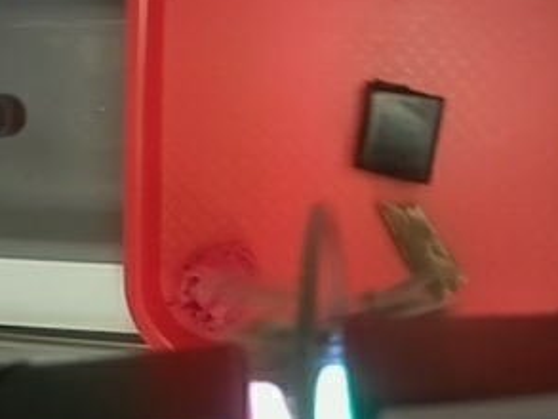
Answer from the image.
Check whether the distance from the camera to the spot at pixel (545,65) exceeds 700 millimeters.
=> no
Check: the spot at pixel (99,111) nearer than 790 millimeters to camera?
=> yes
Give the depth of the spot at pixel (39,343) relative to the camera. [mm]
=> It's roughly 390 millimeters from the lens.
